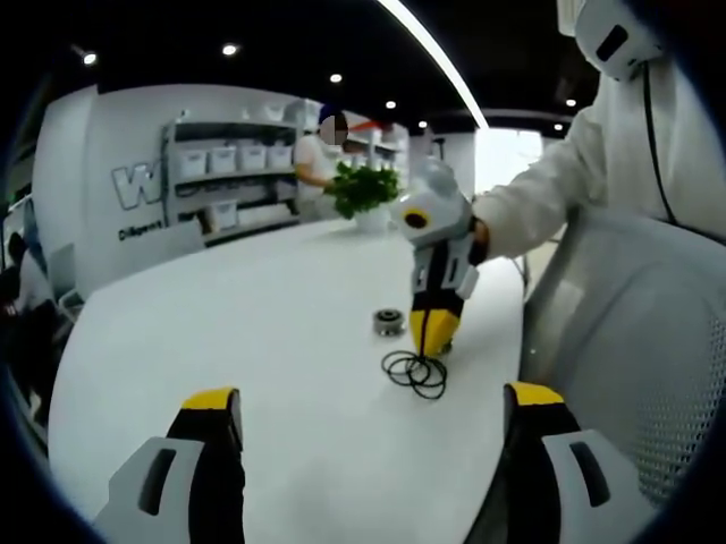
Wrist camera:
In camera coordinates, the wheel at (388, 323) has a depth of 29.5 cm.
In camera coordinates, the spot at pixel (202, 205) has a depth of 208.6 cm.
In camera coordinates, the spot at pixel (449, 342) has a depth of 25.9 cm.
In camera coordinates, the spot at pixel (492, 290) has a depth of 40.7 cm.
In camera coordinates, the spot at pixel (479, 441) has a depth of 14.2 cm.
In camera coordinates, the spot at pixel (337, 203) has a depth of 94.3 cm.
